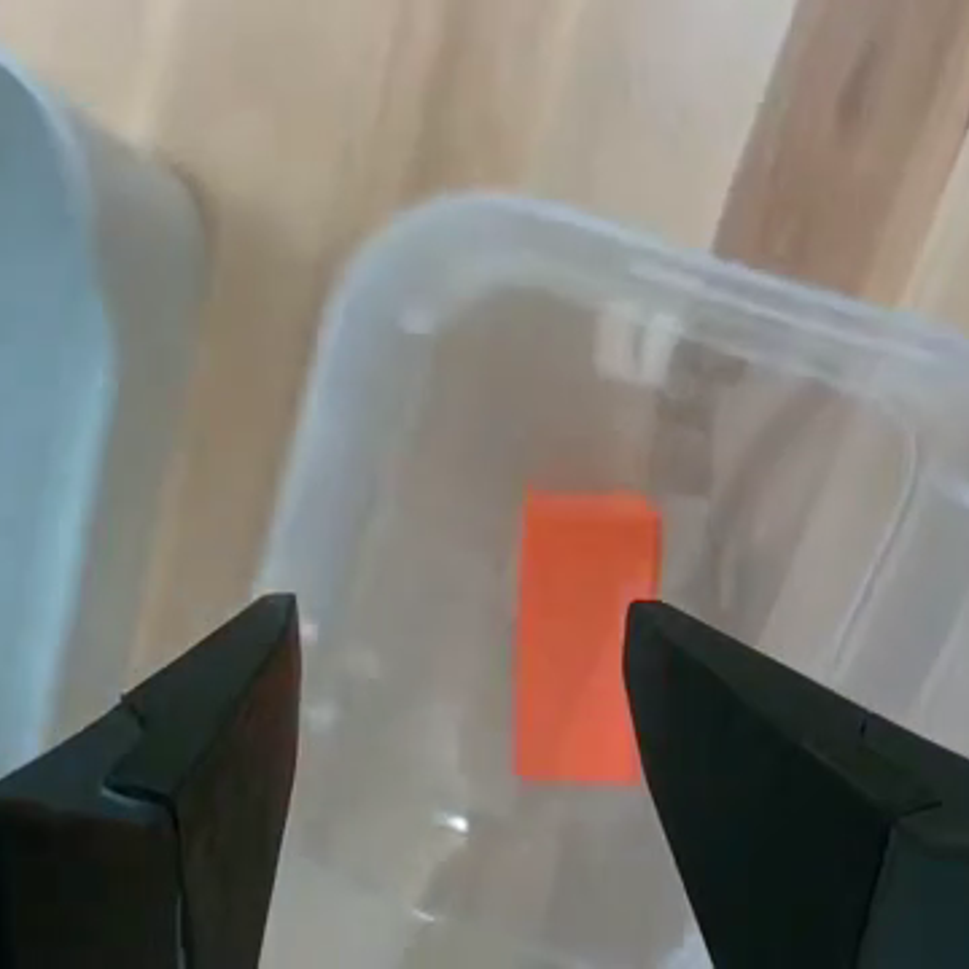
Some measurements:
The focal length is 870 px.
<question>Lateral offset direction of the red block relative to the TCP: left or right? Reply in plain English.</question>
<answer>The red block? right.</answer>
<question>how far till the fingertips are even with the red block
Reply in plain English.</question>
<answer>About 3 in along the axis.</answer>
